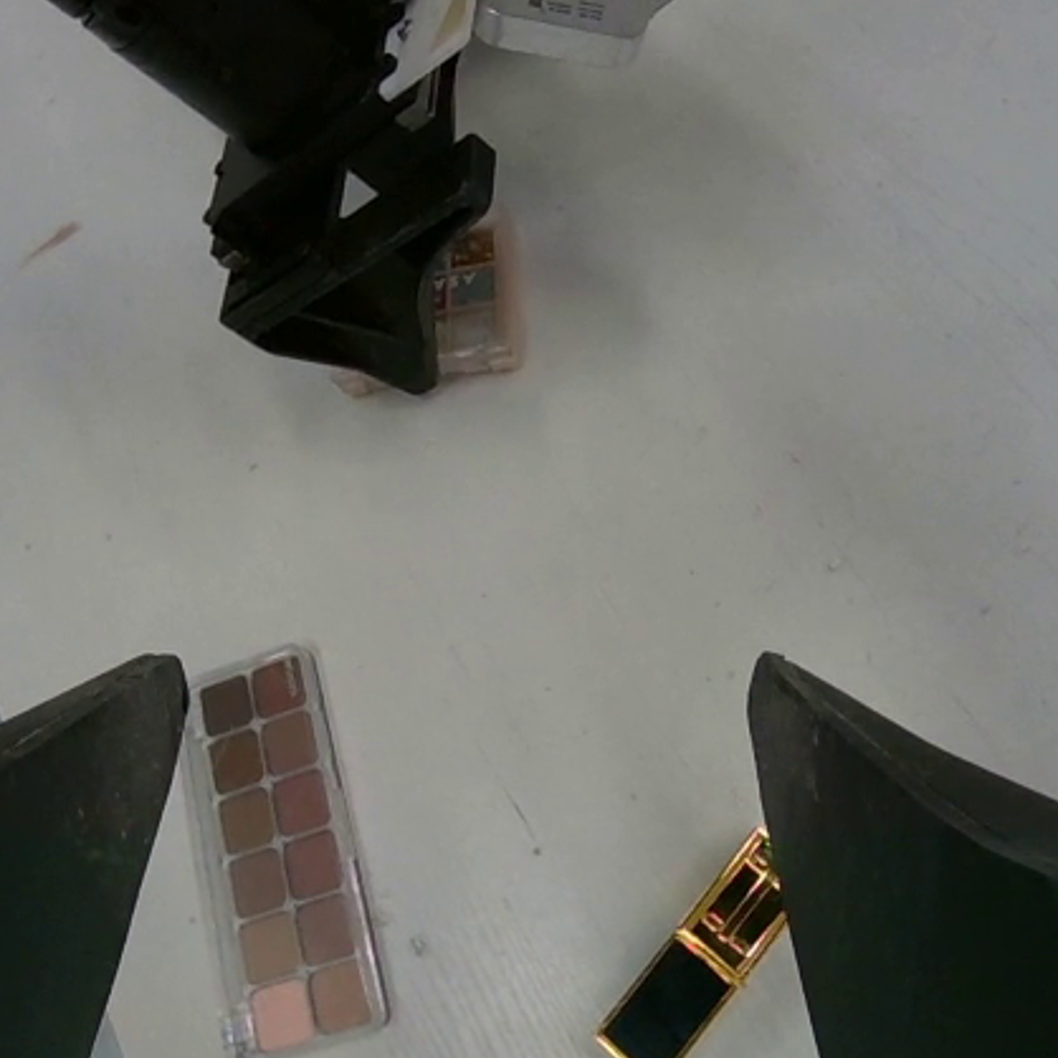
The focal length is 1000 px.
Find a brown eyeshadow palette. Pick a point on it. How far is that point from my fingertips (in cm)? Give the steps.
Where the fingertips would meet: at (464, 685), depth ≈ 14.9 cm
Brown eyeshadow palette: at (284, 899), depth ≈ 32.6 cm
Ahead = object depth - fingertip depth = 32.6 - 14.9 = 17.7 cm
Right of the fingertips ≈ -6.7 cm
Down from the fingertips ≈ 9.1 cm
Total distance = √(ahead² + right² + down²) = √(17.7² + (-6.7)² + 9.1²) = 21.0 cm
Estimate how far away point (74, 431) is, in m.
0.42
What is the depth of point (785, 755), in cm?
13.5
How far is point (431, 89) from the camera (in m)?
0.26
